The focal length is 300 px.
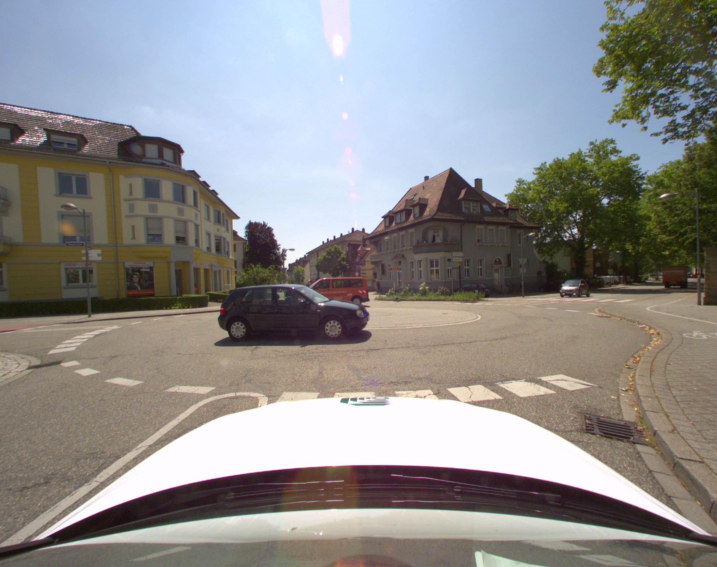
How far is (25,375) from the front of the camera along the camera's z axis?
570 cm

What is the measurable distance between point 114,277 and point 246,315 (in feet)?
72.6

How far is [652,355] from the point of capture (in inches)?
214

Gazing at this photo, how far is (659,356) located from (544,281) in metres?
41.9

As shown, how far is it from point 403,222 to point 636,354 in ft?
108

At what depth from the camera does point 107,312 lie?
726 inches

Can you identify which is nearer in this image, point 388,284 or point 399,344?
point 399,344

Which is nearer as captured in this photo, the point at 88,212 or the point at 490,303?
the point at 490,303

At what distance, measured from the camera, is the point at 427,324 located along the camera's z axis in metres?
9.76

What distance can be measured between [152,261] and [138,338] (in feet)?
59.8

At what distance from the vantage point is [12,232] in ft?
68.0

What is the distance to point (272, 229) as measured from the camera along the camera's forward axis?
57769mm

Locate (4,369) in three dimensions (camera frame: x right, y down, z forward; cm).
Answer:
(-742, 177, 637)

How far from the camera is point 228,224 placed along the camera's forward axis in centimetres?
4139

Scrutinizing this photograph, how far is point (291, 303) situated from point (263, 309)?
1.01 metres

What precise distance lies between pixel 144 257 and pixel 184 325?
52.9 feet

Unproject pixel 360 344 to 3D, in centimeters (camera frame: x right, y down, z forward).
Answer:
(6, 140, 695)

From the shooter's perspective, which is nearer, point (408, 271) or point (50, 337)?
point (50, 337)

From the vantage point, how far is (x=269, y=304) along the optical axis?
7.87 meters

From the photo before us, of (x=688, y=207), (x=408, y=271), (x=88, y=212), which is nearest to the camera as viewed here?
(x=688, y=207)

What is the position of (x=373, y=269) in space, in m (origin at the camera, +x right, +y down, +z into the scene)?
(2.73, -2.53, 53.68)

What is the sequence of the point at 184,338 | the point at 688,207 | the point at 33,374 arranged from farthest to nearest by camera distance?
the point at 688,207, the point at 184,338, the point at 33,374

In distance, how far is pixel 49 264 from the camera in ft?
70.8
